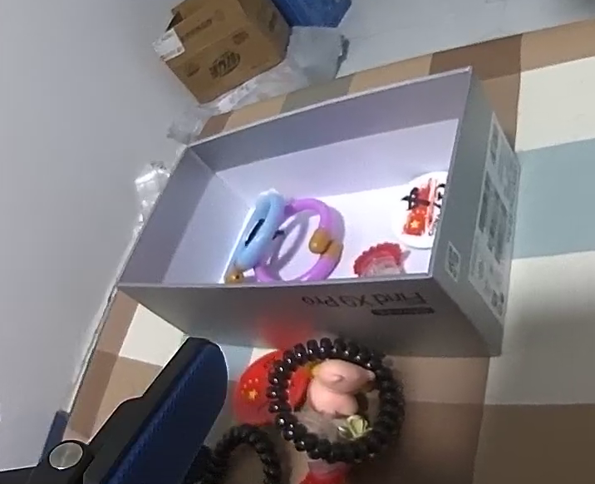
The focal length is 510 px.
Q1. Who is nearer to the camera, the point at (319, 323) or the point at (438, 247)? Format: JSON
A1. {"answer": "point at (438, 247)"}

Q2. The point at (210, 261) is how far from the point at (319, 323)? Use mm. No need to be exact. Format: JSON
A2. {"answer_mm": 128}

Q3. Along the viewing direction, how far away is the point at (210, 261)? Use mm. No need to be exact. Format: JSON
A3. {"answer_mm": 310}

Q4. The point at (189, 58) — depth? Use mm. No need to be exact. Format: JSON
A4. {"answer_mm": 1170}

